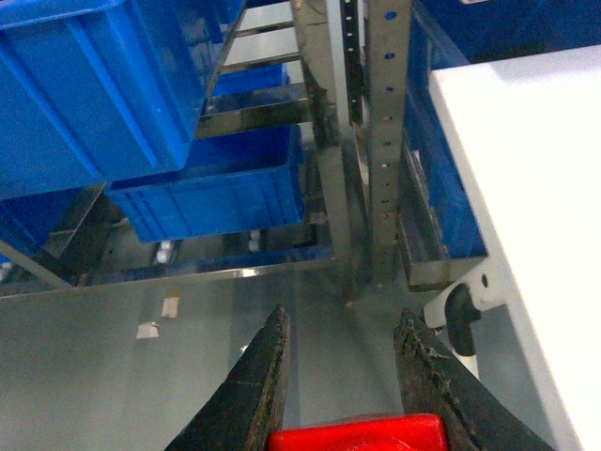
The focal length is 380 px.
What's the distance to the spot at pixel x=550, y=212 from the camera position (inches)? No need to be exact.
Roughly 11 inches
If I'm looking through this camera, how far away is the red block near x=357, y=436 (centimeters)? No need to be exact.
Roughly 6 centimeters
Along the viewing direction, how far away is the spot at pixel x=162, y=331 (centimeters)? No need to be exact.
Roughly 113 centimeters
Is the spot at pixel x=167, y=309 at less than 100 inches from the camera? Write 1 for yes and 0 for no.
1
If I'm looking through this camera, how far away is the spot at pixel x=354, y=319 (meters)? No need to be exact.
Roughly 1.04 meters
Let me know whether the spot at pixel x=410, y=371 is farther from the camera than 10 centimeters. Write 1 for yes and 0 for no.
0
